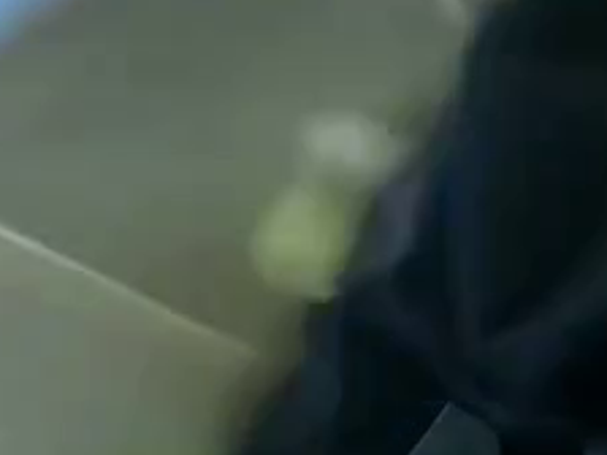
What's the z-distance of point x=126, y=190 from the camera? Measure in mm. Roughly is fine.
263 millimetres
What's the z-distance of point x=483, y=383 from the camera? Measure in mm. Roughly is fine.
107 millimetres
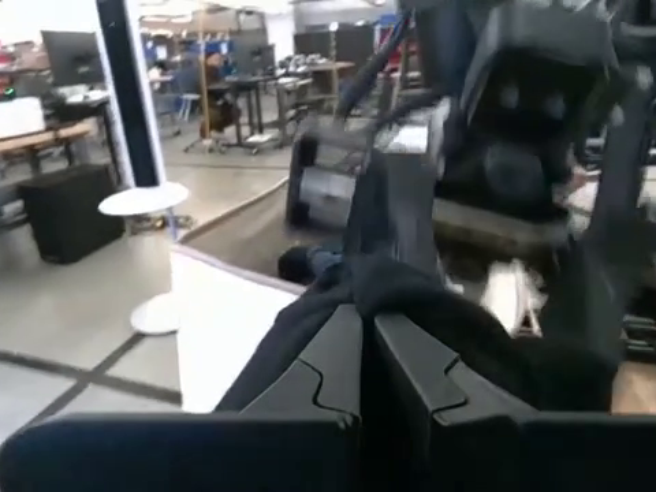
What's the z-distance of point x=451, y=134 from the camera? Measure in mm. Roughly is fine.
195 millimetres
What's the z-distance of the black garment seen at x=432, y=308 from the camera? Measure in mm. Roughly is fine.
101 millimetres
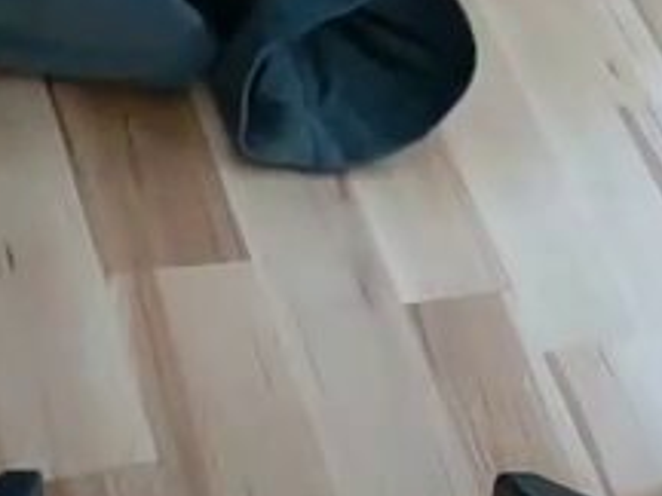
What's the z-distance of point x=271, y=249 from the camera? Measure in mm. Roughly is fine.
280 millimetres
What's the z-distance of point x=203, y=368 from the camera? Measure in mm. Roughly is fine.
249 millimetres
